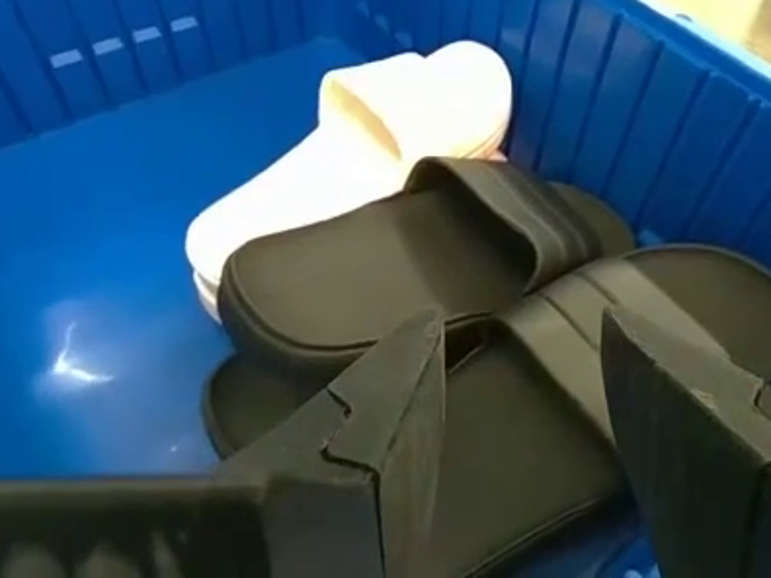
Moving straight along its axis, the tool tip reaches the level of the black slide at pixel 451,247 after 0.233 m.
Measured left/right from the fingertips, the black slide at pixel 451,247 sits 0.025 m to the left.
